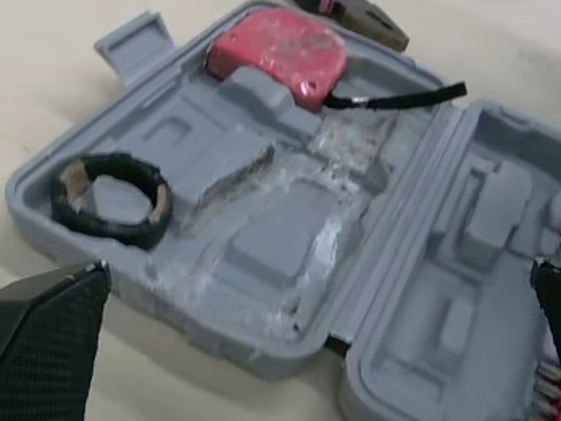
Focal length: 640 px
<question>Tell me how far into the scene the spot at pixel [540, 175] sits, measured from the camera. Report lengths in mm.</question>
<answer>310 millimetres</answer>
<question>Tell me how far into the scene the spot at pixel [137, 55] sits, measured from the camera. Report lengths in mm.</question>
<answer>272 millimetres</answer>
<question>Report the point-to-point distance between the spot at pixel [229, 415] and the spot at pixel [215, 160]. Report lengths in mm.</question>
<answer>103 millimetres</answer>
